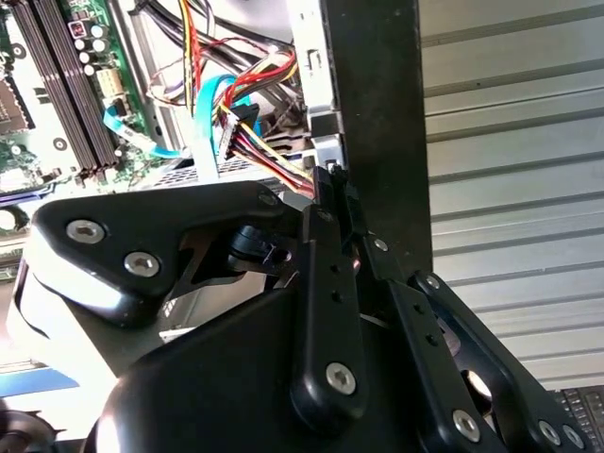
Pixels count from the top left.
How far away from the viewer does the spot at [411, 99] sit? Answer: roughly 15.2 cm
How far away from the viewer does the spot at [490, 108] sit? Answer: roughly 32.1 cm
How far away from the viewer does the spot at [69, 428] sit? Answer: roughly 49.6 cm
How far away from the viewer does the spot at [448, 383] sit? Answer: roughly 7.6 cm
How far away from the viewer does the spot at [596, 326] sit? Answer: roughly 41.5 cm
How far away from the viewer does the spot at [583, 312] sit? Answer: roughly 40.8 cm
